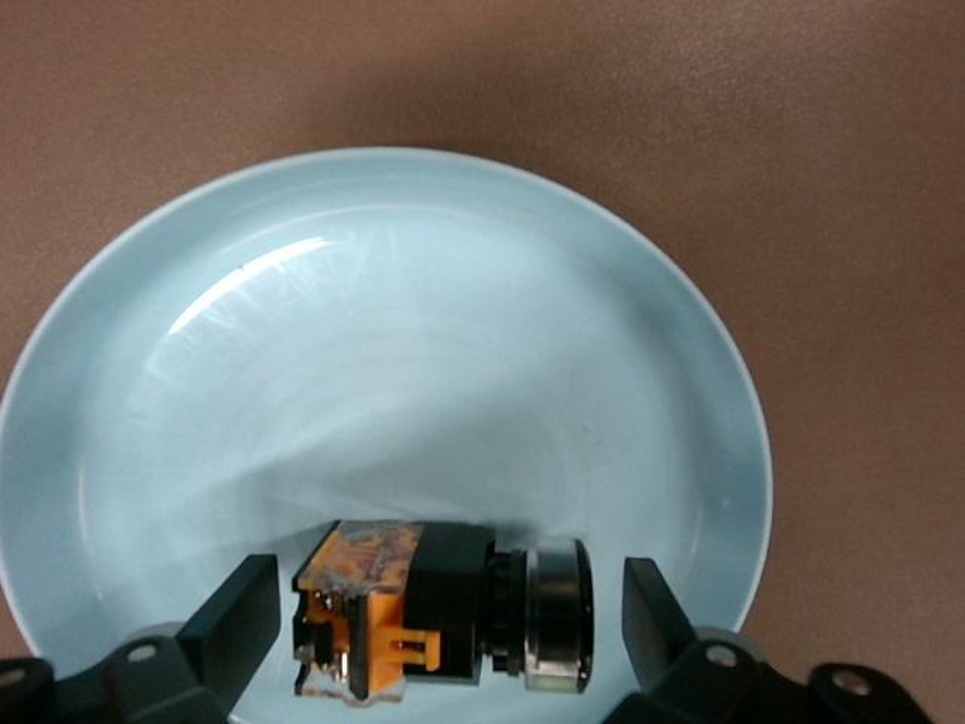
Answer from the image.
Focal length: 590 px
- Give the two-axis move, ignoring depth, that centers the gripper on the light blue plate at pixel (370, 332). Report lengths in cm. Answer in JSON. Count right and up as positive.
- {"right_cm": -2, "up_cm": 7}
